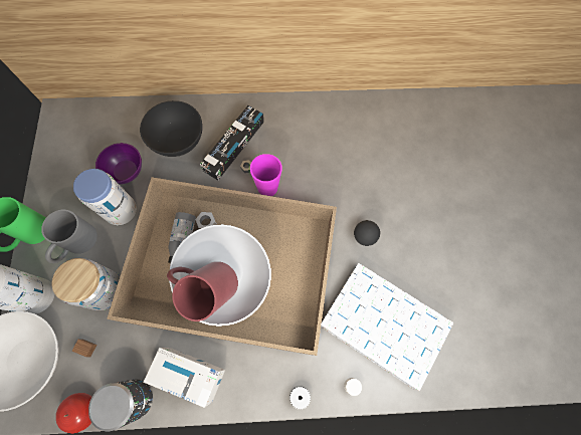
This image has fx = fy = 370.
Seen from the camera, of the block near (83, 348) and the bowl near (171, 129) the further one is the bowl.
The block near (83, 348) lies at a distance from the bowl near (171, 129) of about fifty-three centimetres.
When pixel (1, 254) and pixel (157, 142) are compared by distance to the camera, the closer is pixel (157, 142).
The distance from the camera to pixel (280, 247) is eighty-three centimetres.
